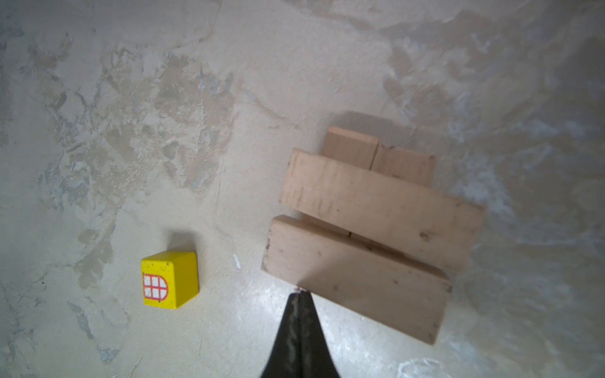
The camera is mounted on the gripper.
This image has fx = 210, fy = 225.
In this image, the depth of the point at (x=528, y=18) is roughly 9.1 centimeters.
The point at (x=549, y=251) lies at roughly 9.0 centimeters from the camera.
From the camera, the point at (x=200, y=319) is more distant than the point at (x=407, y=296) by 6.9 centimeters.
Seen from the camera, the point at (x=463, y=297) lies at a depth of 10.1 centimeters.
Looking at the point at (x=507, y=91) and the point at (x=193, y=102), what sits nearer the lens is the point at (x=507, y=91).
